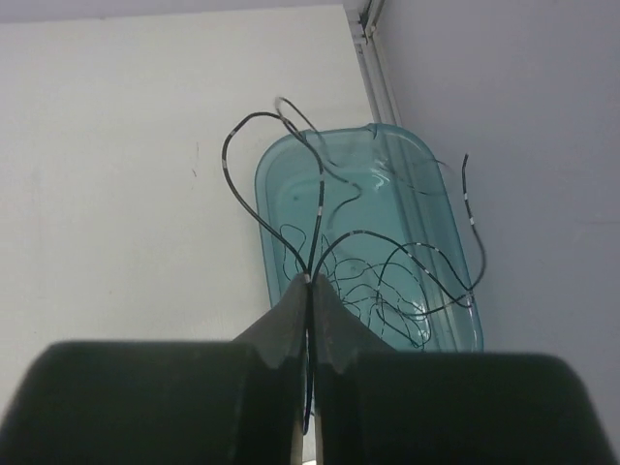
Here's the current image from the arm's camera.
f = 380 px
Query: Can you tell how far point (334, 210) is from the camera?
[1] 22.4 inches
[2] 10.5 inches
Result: 1
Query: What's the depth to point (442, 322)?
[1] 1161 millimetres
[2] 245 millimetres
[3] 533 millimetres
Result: 3
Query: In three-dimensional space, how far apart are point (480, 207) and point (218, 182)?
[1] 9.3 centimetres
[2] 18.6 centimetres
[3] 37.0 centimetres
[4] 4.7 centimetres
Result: 3
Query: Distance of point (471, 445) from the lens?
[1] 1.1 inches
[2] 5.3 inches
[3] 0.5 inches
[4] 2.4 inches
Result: 1
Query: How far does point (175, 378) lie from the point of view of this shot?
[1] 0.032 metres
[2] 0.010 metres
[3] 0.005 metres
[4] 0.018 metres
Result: 1
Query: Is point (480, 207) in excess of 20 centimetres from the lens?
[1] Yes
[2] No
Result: 1
